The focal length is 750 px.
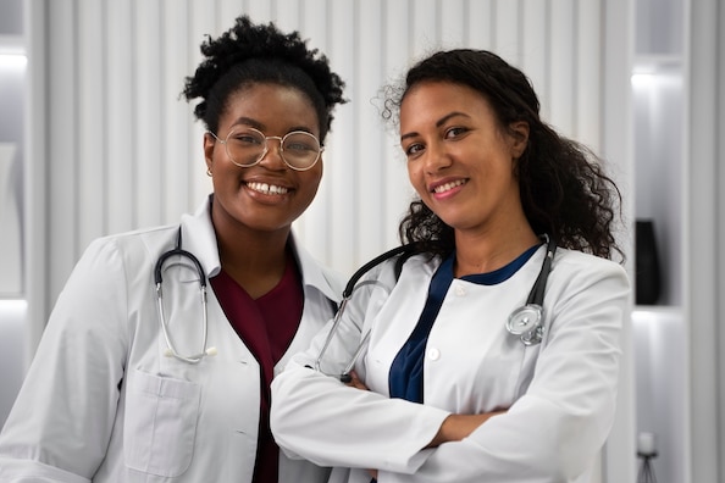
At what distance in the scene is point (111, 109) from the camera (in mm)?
2619

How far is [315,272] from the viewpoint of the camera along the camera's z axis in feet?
5.80

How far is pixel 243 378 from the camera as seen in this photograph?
154 centimetres

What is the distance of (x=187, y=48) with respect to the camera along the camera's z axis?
2.64 metres

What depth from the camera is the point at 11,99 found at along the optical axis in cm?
251

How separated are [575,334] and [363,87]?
163 centimetres

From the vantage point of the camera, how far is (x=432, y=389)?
1.32 m

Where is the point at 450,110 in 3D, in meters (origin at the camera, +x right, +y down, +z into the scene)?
(0.16, -0.24, 1.39)

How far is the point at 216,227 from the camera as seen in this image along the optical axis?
1.75 m

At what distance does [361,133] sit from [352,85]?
6.8 inches

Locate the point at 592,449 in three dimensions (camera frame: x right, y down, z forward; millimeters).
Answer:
(373, 337, 1214)

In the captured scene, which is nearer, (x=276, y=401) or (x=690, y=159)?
(x=276, y=401)

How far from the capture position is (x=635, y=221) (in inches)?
99.4

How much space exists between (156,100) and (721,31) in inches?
75.4

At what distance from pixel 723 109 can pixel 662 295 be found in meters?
0.64

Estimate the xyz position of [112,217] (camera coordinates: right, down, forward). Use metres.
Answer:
(-0.88, -0.08, 2.63)

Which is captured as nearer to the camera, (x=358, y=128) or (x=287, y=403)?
(x=287, y=403)

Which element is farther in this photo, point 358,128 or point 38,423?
point 358,128

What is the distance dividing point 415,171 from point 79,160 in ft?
5.37

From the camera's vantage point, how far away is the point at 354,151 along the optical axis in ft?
8.88

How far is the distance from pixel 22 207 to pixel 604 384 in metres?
2.02
